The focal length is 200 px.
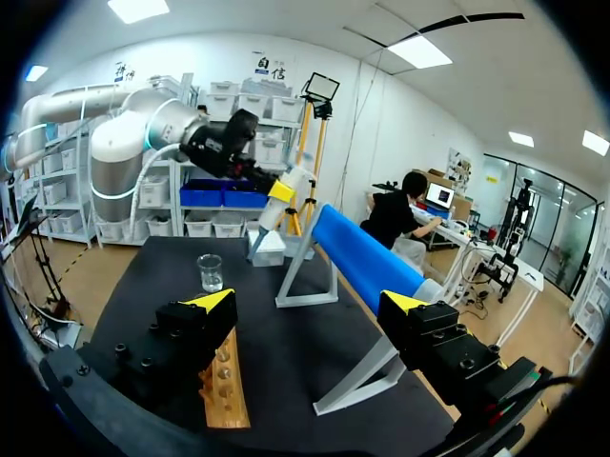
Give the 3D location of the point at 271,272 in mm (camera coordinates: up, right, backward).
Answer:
(-153, -116, -596)

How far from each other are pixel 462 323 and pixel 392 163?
2.44 m

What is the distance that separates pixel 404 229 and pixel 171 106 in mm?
1568

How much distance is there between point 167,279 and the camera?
1.496 feet

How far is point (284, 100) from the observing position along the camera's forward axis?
5.214 feet

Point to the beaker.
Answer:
[211, 271]

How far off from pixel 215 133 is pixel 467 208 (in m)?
3.83

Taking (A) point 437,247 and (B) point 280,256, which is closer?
(B) point 280,256

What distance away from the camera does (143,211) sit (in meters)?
1.74

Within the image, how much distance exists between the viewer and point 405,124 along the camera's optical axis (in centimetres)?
267.8

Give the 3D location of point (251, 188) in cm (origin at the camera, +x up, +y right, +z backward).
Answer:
(38.9, -64.9, -216.4)

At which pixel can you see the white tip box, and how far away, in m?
[268, 246], 0.623 m

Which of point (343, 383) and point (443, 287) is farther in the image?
point (443, 287)

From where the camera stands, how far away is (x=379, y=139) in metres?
2.65

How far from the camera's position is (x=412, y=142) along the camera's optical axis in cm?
283.5

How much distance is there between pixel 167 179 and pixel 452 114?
485.7cm

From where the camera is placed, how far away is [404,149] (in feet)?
9.32

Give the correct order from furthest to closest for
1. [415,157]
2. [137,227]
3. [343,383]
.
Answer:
[415,157]
[137,227]
[343,383]

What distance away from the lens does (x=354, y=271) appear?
260 mm
